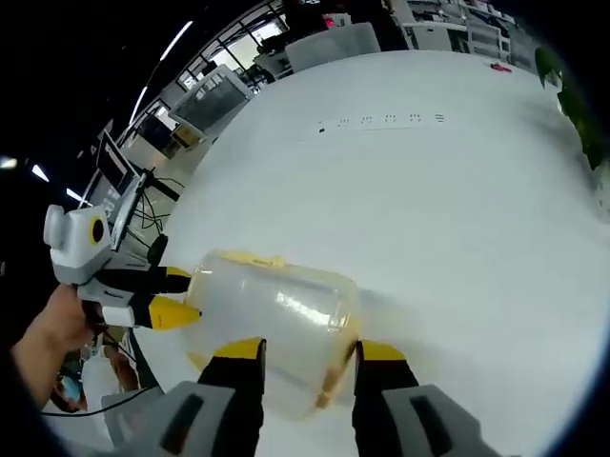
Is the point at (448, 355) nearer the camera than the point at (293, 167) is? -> Yep.
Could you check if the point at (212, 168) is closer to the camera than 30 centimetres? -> Nope.
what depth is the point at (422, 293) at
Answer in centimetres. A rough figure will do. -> 15 centimetres.
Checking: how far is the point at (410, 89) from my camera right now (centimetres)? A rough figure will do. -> 28 centimetres.
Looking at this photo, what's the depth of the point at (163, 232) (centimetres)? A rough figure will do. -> 52 centimetres.
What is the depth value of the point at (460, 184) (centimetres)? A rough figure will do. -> 17 centimetres.
